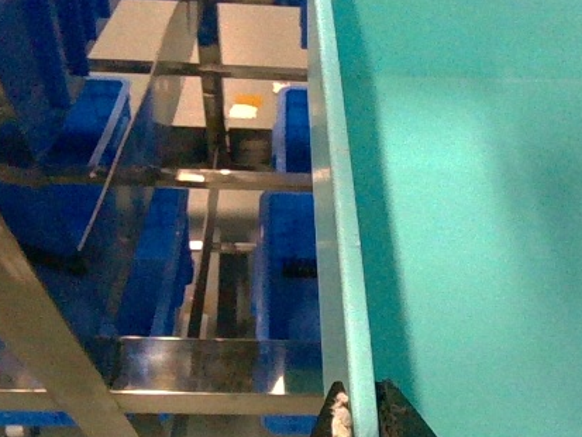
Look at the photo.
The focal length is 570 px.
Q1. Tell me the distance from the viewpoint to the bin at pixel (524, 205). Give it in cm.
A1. About 22.8 centimetres.

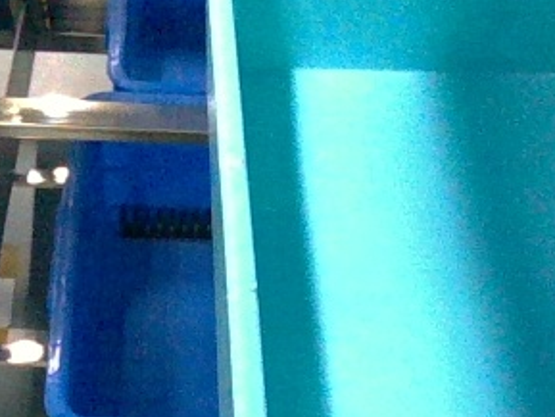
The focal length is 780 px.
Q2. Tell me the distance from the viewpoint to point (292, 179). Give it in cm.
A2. About 23.3 centimetres.

